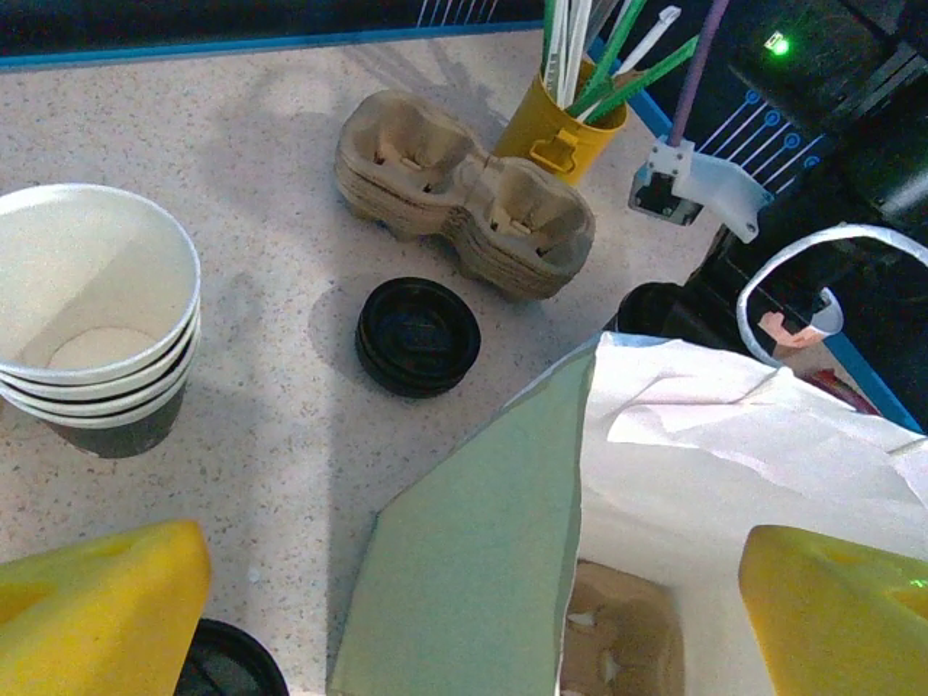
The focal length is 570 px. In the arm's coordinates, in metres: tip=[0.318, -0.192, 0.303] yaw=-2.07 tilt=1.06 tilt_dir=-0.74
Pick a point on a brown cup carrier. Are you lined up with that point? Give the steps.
Brown cup carrier: at (543, 221)
Spot straight below the gripper: (277, 645)
Gap right in the image ≈ 0.162 m
Gap up in the image ≈ 0.334 m
Image right, in the arm's axes = (cos(yaw), sin(yaw)) = (cos(-2.07), sin(-2.07)) = (-0.479, -0.878)
Image up, in the arm's axes = (-sin(yaw), cos(yaw)) = (0.878, -0.479)
Move = gap right × image right + gap up × image up = 0.162 × (-0.479, -0.878) + 0.334 × (0.878, -0.479) = (0.216, -0.302) m
Goal = tip + move = (0.318, -0.192) + (0.216, -0.302) = (0.534, -0.494) m
Length of the move = √(0.216² + (-0.302)²) = 0.371 m
Lined up (within 0.02 m)? 0.371 ≥ 0.02, so no
